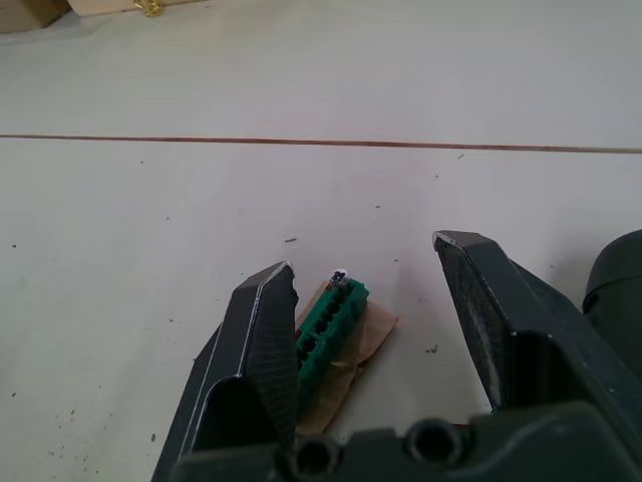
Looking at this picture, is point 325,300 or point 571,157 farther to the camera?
point 571,157

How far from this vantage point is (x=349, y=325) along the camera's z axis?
10.2cm

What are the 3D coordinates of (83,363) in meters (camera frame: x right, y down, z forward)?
(-0.070, 0.037, 0.115)

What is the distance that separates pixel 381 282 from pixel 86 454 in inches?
3.56

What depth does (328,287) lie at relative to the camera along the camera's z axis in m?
0.100

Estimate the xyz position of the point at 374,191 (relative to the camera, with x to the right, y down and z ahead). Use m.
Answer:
(0.019, -0.017, 0.141)

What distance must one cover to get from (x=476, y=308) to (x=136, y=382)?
0.092 meters

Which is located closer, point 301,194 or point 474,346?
point 474,346

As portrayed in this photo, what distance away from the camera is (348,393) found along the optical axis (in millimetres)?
102

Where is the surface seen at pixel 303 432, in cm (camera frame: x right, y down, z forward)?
(-0.5, 4.8, 9.8)

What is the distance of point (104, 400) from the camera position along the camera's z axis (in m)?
0.107

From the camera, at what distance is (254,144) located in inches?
6.39

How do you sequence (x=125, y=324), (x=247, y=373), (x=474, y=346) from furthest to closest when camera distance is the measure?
1. (x=125, y=324)
2. (x=474, y=346)
3. (x=247, y=373)

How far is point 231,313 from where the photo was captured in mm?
80

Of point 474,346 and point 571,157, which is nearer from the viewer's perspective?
point 474,346

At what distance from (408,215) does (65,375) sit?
0.116m

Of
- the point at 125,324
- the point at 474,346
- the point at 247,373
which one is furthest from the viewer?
the point at 125,324

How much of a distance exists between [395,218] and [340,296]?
44 mm

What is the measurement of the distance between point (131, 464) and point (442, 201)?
119mm

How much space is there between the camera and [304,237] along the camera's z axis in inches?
5.13

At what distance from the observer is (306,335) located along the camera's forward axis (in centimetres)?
9.6

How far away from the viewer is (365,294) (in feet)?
0.349

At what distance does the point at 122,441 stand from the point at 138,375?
0.017 metres
